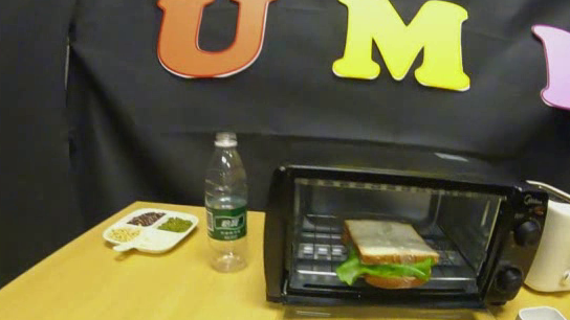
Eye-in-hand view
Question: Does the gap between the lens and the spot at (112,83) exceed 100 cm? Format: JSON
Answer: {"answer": false}

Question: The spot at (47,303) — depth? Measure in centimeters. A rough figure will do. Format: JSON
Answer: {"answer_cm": 32}

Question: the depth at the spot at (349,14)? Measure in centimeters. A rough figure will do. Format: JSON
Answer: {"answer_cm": 74}

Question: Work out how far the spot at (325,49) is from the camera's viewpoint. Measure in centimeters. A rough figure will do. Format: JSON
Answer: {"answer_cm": 75}

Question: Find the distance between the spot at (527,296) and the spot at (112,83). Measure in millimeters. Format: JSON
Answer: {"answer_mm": 1001}

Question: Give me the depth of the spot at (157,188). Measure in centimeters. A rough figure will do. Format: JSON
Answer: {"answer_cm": 82}

